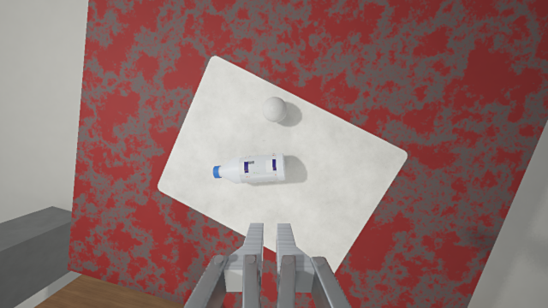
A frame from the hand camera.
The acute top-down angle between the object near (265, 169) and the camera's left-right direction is 6°.
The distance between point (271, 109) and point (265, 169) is 13.1 cm.
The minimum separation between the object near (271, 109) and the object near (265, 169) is 7.1 cm.
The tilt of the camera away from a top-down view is 9°.
